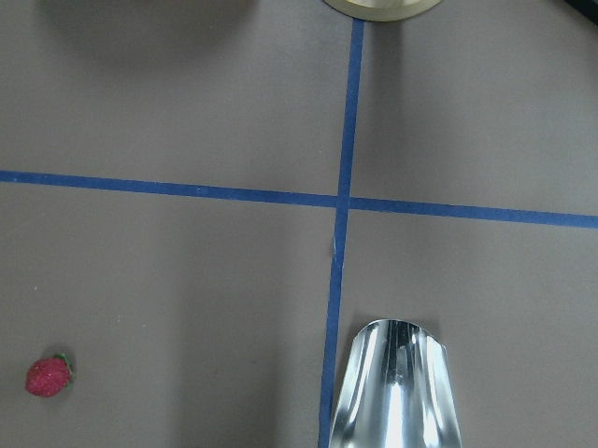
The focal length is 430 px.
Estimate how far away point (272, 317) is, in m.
0.357
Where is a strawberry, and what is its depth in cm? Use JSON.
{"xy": [50, 375], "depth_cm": 34.1}
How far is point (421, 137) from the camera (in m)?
0.358
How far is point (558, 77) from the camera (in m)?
0.354
